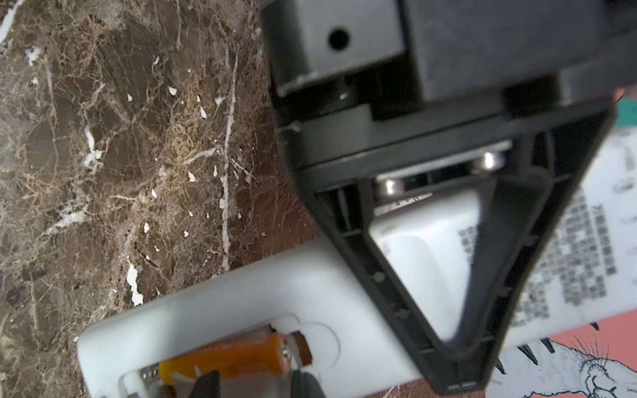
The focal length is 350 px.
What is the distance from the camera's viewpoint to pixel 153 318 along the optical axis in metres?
0.103

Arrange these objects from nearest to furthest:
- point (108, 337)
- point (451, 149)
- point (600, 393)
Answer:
point (451, 149)
point (108, 337)
point (600, 393)

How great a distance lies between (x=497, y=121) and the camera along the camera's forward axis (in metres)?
0.078

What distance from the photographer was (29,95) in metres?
0.205

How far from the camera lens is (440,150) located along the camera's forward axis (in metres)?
0.077

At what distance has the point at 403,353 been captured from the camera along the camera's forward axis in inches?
4.37

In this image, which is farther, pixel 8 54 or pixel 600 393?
pixel 600 393

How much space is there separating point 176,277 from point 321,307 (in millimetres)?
207

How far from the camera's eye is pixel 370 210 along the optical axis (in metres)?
0.083

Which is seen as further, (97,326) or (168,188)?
(168,188)

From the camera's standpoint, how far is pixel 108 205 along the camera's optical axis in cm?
23.8

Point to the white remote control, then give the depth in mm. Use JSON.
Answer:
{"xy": [297, 298], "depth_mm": 104}

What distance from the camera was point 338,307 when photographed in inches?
4.16

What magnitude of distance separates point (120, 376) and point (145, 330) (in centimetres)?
1.5

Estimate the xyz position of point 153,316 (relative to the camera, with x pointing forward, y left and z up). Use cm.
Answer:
(10.4, 5.3, -3.6)

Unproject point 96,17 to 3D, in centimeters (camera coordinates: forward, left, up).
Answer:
(23.5, 16.8, 12.9)

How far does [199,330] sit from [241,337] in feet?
0.043
